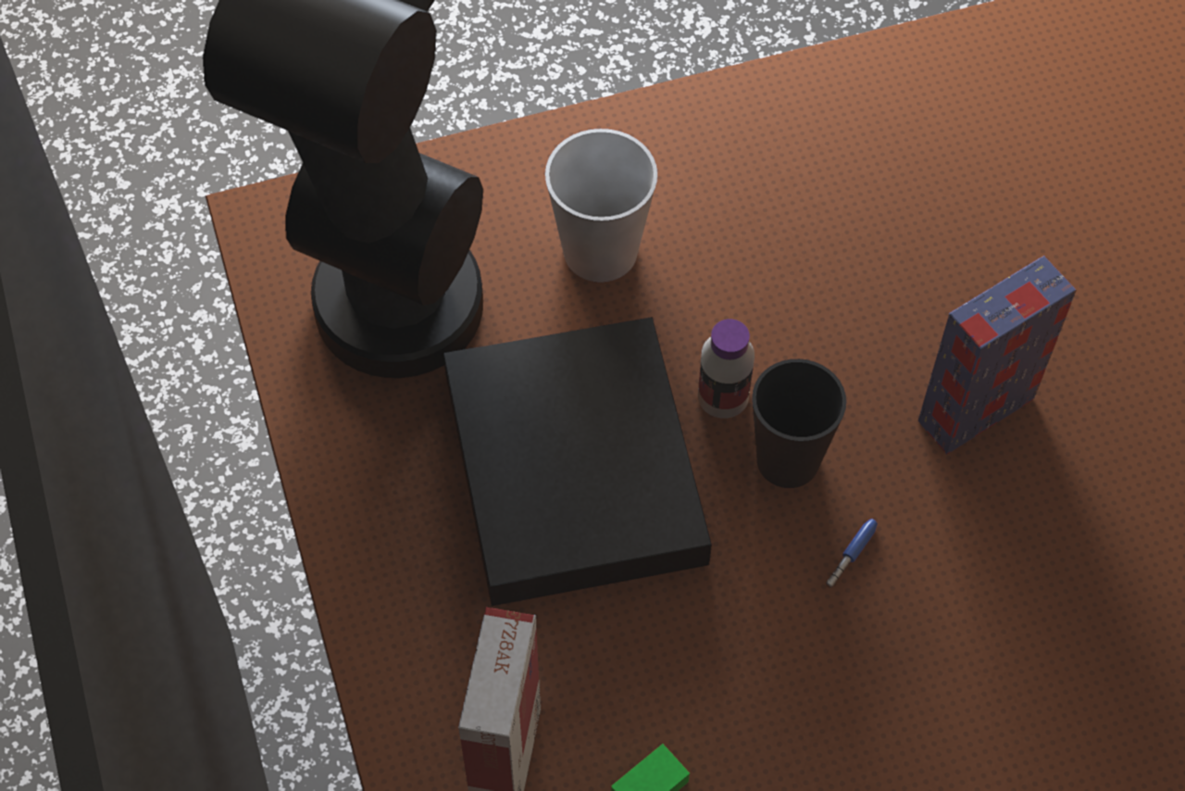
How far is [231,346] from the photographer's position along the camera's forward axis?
9.115 ft

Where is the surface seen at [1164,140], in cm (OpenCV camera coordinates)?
(51.1, -22.8, 181.5)

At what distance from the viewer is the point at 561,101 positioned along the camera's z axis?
2.99m

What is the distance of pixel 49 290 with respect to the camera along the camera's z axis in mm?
1405

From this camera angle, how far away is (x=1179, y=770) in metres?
1.52

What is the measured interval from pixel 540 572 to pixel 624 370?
0.631ft

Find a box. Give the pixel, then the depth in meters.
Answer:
(501, 703), 1.360 meters

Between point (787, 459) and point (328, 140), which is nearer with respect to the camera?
point (328, 140)

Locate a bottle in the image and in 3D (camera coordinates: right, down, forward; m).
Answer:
(726,370), at (0.106, -0.020, 1.611)

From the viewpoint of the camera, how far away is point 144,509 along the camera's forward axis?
1722mm

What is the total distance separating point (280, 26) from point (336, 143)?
8.4 centimetres

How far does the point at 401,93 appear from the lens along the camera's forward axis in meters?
1.37

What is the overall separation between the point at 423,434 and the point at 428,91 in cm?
141.9

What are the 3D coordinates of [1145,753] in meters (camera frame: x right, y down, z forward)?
(0.417, 0.270, 1.532)

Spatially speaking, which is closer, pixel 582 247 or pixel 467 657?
pixel 467 657

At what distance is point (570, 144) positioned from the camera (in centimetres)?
167.8

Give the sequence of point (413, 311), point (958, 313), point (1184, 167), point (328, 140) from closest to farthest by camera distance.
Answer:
point (328, 140) → point (958, 313) → point (413, 311) → point (1184, 167)

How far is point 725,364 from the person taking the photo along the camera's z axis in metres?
1.61

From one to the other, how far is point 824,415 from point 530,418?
0.23 metres
